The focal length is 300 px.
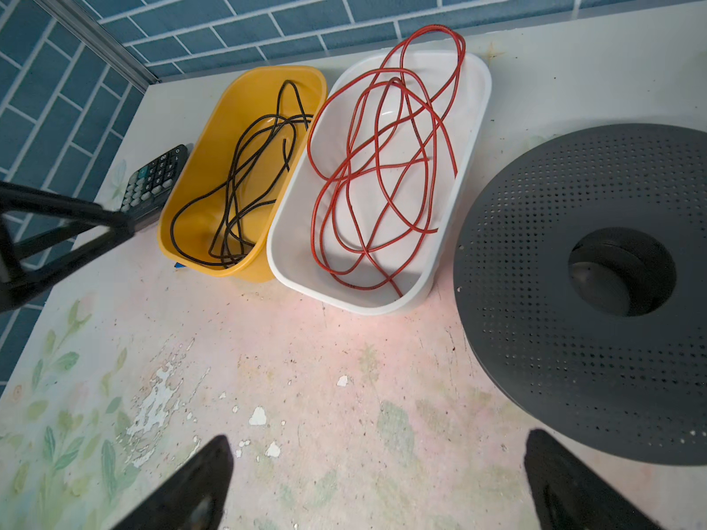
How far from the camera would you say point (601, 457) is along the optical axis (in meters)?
0.194

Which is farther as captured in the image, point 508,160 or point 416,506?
point 508,160

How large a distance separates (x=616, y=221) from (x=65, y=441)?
64.4 centimetres

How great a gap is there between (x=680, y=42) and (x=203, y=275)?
1.843 ft

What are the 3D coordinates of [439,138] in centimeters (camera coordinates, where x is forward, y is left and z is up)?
(31.9, -9.4, 12.6)

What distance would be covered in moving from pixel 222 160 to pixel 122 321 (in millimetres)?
257

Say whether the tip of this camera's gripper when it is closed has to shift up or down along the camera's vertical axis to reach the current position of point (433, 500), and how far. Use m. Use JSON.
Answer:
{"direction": "down", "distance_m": 0.122}

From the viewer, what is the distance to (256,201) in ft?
1.329

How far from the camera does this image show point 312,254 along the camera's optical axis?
0.325 meters

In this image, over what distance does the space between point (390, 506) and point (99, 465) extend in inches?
14.57

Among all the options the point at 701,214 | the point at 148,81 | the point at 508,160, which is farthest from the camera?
the point at 148,81

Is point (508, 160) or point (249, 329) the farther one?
point (249, 329)

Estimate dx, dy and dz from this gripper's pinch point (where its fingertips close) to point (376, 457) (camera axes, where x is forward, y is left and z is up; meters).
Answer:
(0.162, -0.015, -0.104)

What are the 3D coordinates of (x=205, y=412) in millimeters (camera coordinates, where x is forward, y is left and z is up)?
(340, 163, -155)

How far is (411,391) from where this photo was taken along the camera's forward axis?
260mm

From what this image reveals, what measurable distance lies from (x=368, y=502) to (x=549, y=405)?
0.564ft

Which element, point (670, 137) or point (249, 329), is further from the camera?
point (249, 329)

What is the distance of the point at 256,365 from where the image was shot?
13.11 inches

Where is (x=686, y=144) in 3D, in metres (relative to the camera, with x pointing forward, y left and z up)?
(0.178, -0.213, 0.073)

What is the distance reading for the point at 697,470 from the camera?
173 mm

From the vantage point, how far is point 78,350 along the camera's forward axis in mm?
465

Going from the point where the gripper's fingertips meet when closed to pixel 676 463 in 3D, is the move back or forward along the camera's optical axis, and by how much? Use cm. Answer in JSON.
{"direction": "forward", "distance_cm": 4.3}

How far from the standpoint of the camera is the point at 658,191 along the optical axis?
6.92 inches

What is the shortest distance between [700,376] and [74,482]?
0.614 metres

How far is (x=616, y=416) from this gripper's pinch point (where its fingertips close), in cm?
15.2

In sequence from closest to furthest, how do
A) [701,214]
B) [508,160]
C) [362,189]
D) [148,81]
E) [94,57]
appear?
[701,214], [508,160], [362,189], [94,57], [148,81]

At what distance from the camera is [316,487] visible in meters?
0.267
